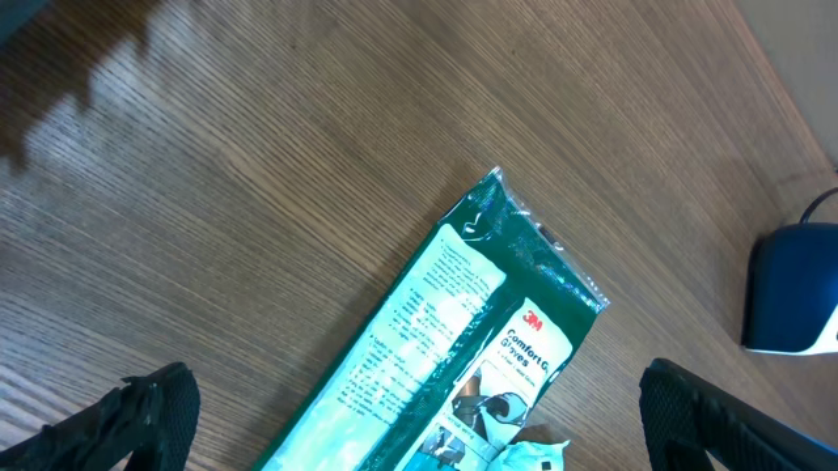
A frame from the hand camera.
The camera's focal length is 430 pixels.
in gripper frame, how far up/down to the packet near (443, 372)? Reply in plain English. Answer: The gripper should go 0.108 meters down.
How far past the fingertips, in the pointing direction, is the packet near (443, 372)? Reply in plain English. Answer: Around 0.118 meters to go.
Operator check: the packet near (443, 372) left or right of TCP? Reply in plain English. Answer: right
